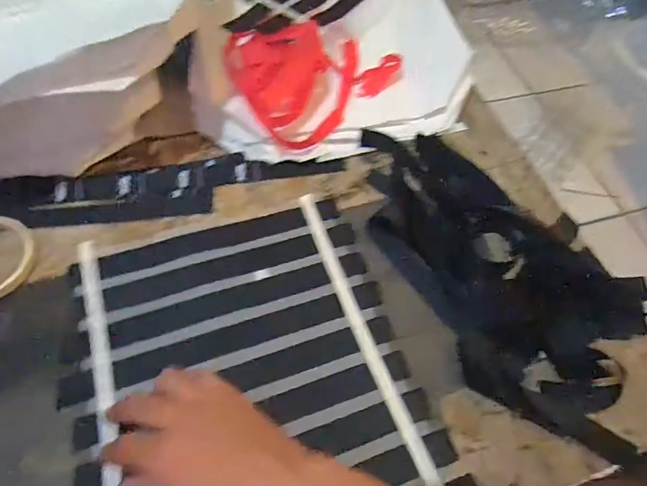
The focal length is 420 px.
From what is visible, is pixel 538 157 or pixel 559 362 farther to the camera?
pixel 538 157

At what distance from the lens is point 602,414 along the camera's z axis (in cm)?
35.7

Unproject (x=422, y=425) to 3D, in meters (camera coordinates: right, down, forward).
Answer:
(0.082, 0.152, 0.349)

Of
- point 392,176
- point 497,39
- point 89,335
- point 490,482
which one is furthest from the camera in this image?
point 497,39

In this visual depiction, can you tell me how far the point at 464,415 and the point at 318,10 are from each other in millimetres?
520

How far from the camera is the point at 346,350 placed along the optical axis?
382 mm

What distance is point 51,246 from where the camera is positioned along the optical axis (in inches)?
16.03

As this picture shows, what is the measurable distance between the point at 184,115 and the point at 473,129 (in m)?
0.360

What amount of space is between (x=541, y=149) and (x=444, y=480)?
2.985ft

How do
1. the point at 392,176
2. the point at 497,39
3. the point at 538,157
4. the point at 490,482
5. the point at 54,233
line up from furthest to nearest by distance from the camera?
the point at 497,39, the point at 538,157, the point at 392,176, the point at 54,233, the point at 490,482

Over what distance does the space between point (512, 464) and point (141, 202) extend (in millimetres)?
428

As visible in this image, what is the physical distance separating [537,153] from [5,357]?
1079mm

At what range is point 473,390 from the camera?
1.213 ft

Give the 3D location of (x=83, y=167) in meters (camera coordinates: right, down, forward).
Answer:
(-0.262, -0.082, 0.459)

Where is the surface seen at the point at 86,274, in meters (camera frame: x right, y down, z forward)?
(-0.225, 0.030, 0.401)

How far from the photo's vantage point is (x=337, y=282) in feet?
1.355

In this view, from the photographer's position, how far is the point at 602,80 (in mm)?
1176

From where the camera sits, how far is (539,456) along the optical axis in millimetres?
344

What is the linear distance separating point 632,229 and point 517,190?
2.047ft

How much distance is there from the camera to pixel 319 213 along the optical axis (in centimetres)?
45.3

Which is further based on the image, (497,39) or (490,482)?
(497,39)

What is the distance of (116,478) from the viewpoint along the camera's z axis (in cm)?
31.2

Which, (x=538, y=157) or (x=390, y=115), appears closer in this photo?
(x=390, y=115)
